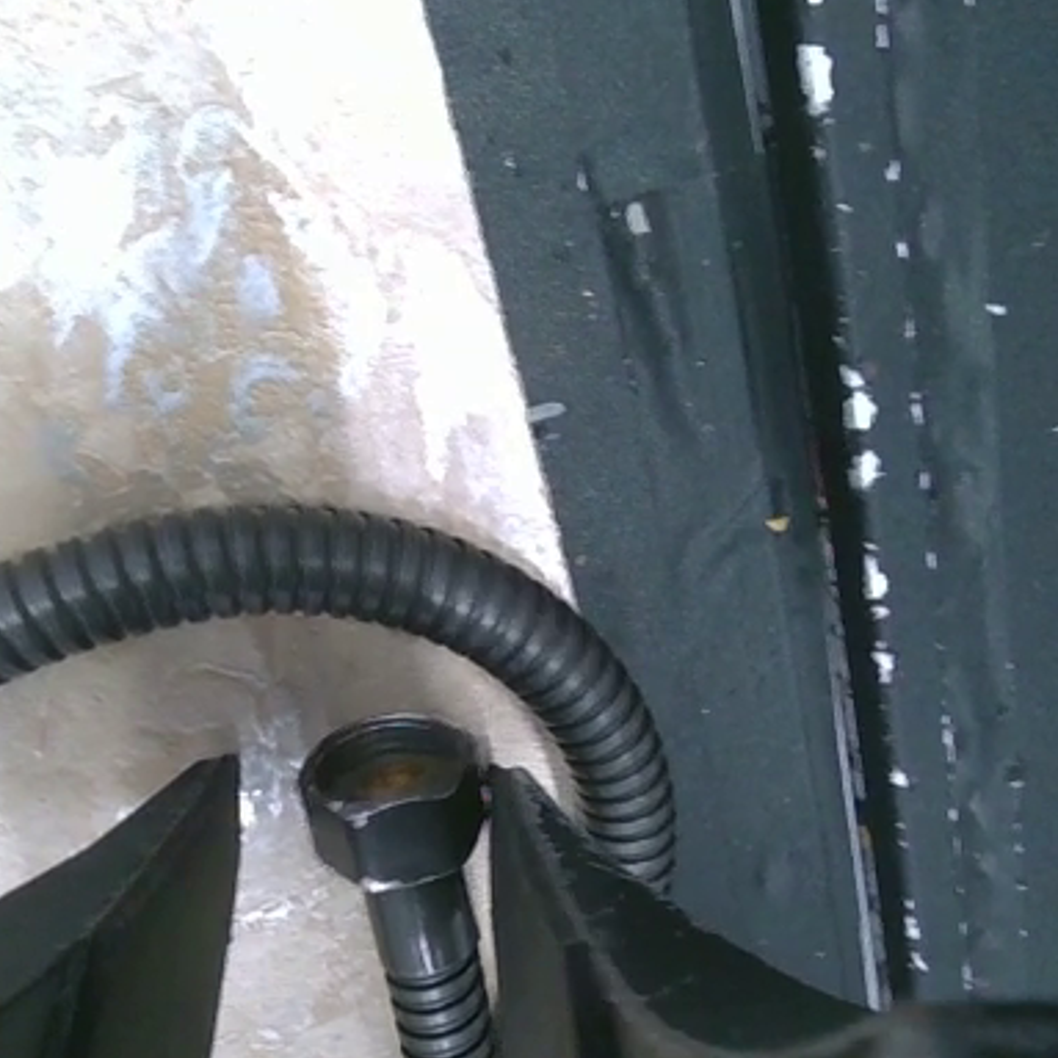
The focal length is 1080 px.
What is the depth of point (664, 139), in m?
0.128
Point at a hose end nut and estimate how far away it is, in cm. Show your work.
Position in the image: (390, 783)
Edge pixels: (307, 819), (483, 784)
Span in pixels = √((483 - 307)² + (819 - 784)²) = 179 px
Actual span ≈ 2.4 cm
Distance = focal length × actual span / span in pixels = 1080 × 2.4 / 179 = 14.5 cm
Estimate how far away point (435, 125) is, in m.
0.121
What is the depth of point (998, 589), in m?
0.155
